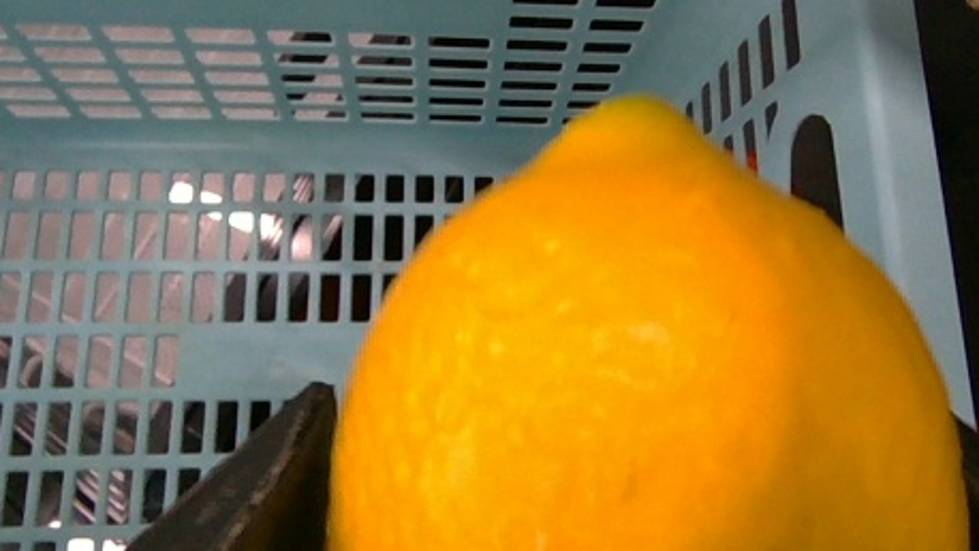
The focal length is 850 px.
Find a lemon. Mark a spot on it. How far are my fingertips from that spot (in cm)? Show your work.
Where the fingertips would meet: at (601, 419), depth: about 10.0 cm
Lemon: at (653, 434), depth: about 6.5 cm
Forward = object depth - fingertip depth = 6.5 - 10.0 = -3.5 cm
Right of the fingertips: about 0.1 cm
Down from the fingertips: about -0.7 cm
Total distance = sqrt(forward^2 + right^2 + down^2) = sqrt((-3.5)^2 + 0.1^2 + (-0.7)^2) = 3.6 cm
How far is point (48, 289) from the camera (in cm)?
34.8
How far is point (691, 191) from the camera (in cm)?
7.5
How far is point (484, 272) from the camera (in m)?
0.075
